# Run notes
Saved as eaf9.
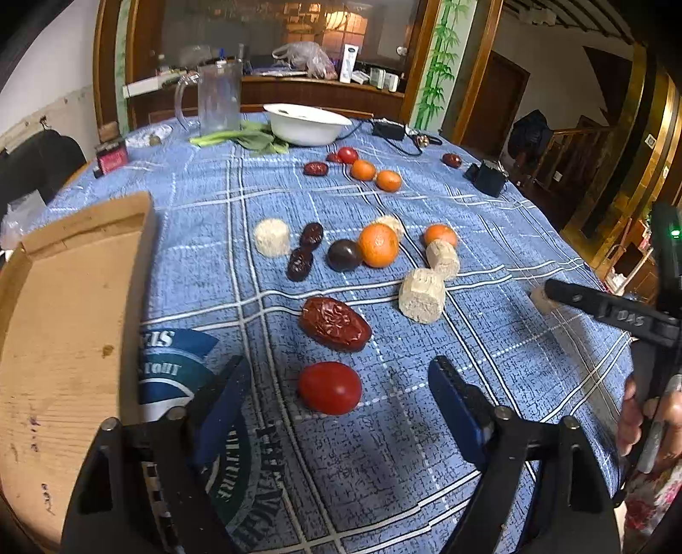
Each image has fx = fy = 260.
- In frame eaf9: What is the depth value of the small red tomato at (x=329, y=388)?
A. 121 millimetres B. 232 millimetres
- A. 121 millimetres
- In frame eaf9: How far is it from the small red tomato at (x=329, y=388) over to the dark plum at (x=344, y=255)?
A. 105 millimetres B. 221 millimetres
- A. 105 millimetres
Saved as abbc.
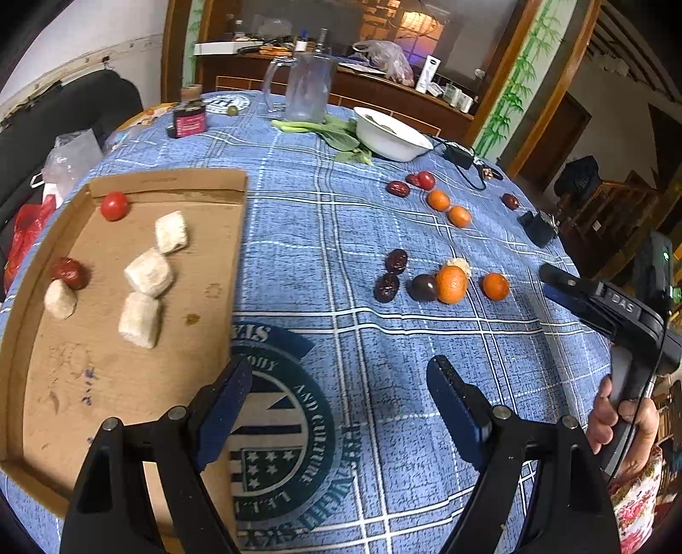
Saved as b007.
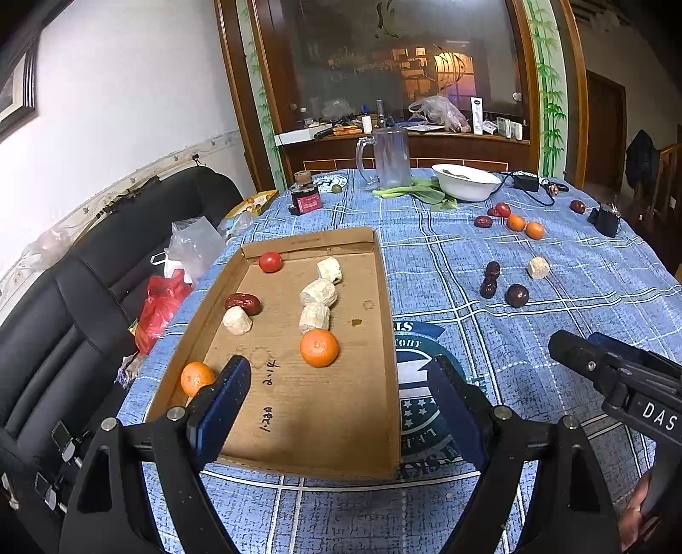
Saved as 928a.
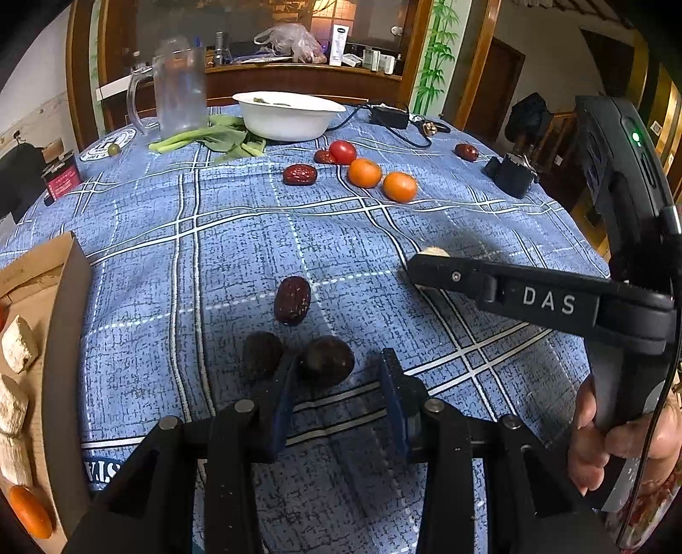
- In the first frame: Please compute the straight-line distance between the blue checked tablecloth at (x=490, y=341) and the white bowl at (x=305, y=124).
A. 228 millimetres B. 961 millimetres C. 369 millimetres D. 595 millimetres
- C. 369 millimetres
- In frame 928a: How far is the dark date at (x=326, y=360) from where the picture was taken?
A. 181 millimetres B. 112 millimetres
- B. 112 millimetres
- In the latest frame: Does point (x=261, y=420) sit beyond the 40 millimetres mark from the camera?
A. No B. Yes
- B. Yes
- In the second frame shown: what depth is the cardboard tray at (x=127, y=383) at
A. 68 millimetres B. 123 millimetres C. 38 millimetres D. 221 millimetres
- B. 123 millimetres
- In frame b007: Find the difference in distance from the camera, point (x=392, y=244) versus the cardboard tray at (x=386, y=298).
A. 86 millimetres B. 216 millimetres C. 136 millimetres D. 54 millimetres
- C. 136 millimetres
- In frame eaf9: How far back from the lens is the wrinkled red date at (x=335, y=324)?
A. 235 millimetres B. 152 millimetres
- B. 152 millimetres
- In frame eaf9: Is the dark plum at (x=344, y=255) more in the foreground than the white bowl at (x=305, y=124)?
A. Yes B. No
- A. Yes
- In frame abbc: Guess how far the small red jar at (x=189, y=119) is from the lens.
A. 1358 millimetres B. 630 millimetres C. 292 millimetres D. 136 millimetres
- C. 292 millimetres
